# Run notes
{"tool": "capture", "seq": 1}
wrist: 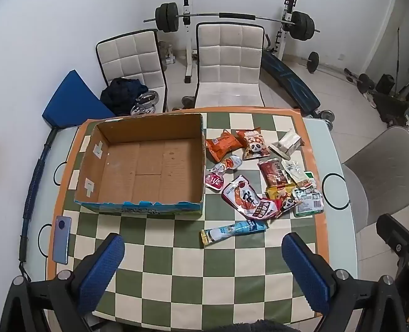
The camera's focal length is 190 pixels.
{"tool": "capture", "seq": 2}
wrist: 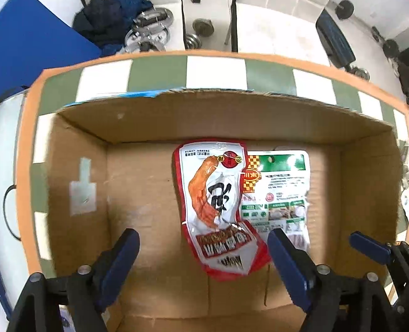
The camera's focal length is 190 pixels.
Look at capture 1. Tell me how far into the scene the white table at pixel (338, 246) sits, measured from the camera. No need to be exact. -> about 310 millimeters
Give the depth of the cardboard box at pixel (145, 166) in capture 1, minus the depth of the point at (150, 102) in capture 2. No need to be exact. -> 271 millimeters
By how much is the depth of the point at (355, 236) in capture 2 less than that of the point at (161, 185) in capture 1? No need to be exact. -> 239 millimeters
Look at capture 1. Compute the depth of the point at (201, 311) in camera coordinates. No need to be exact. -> about 262 millimeters
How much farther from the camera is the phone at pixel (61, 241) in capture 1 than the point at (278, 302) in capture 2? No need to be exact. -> 119 millimeters
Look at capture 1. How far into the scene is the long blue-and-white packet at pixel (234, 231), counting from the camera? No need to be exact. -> about 331 millimeters
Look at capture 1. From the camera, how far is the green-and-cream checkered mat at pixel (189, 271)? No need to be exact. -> about 297 millimeters
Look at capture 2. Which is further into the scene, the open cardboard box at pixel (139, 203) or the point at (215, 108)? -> the open cardboard box at pixel (139, 203)
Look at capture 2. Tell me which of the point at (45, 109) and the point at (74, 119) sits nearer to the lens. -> the point at (74, 119)
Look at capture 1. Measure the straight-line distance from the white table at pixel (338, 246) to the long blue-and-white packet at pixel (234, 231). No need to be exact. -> about 243 millimeters
